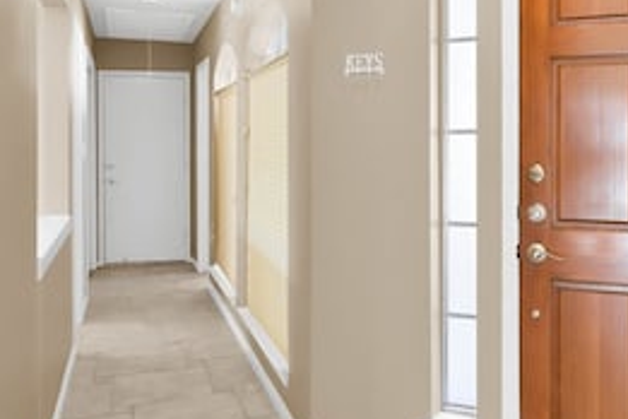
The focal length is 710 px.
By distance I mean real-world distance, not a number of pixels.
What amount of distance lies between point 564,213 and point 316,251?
0.98 m

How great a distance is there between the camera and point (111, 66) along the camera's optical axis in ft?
24.9

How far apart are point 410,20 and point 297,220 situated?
98cm

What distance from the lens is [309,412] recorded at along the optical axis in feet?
9.71

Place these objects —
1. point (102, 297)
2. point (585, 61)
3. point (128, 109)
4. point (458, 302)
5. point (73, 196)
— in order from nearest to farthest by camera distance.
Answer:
1. point (585, 61)
2. point (458, 302)
3. point (73, 196)
4. point (102, 297)
5. point (128, 109)

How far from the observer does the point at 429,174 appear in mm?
2565

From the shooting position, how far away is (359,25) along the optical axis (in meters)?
2.67

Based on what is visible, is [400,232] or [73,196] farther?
[73,196]

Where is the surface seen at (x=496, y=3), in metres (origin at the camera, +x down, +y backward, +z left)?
(-0.72, -2.39, -0.64)

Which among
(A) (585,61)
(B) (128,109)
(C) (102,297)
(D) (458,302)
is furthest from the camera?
(B) (128,109)

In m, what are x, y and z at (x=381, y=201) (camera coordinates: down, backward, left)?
(-0.04, -2.68, -0.26)

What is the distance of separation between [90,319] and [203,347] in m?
1.22

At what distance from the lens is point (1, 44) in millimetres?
1995

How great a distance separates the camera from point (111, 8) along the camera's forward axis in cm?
597

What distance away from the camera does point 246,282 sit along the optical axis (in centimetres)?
487

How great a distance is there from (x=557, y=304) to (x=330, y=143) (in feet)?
3.41

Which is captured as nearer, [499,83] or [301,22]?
[499,83]

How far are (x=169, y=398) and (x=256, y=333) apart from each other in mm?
675

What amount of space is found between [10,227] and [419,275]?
4.39 ft

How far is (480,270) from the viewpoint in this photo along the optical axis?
8.18ft

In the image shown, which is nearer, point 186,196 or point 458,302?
point 458,302

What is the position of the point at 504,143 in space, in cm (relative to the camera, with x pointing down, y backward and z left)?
(-23, -240, -66)

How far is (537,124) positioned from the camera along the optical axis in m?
2.35
